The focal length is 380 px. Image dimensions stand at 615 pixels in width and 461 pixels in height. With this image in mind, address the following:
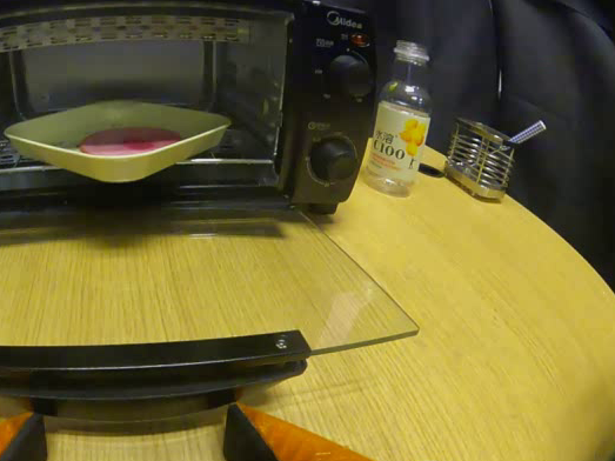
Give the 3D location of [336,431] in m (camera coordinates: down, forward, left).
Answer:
(0.095, 0.145, -0.022)

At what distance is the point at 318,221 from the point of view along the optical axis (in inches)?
11.89

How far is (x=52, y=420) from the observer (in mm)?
106

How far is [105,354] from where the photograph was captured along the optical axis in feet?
0.341

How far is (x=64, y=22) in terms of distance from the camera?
20.0 centimetres

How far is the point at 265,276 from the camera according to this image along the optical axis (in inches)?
8.85

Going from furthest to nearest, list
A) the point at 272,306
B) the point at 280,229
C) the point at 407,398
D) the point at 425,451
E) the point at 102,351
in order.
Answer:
the point at 280,229 → the point at 272,306 → the point at 407,398 → the point at 425,451 → the point at 102,351

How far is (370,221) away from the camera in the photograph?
1.067ft

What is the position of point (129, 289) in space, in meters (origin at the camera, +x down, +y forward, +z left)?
(0.037, 0.185, 0.095)

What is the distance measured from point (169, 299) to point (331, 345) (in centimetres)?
9.1

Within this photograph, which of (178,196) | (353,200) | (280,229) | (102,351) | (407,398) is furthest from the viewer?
(353,200)

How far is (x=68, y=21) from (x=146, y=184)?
0.163m

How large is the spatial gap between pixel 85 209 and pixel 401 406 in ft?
0.736

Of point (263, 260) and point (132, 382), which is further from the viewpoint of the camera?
point (263, 260)

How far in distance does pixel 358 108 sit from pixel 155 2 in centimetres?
14.7

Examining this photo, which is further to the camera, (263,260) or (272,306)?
(263,260)

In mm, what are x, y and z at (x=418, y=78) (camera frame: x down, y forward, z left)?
(-168, 345, -129)

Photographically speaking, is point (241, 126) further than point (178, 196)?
Yes

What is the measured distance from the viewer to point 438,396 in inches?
6.91

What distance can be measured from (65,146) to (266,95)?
152 millimetres

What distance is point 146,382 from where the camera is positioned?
11.2 cm

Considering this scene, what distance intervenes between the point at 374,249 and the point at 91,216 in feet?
0.700

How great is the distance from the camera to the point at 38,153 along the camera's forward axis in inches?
7.06
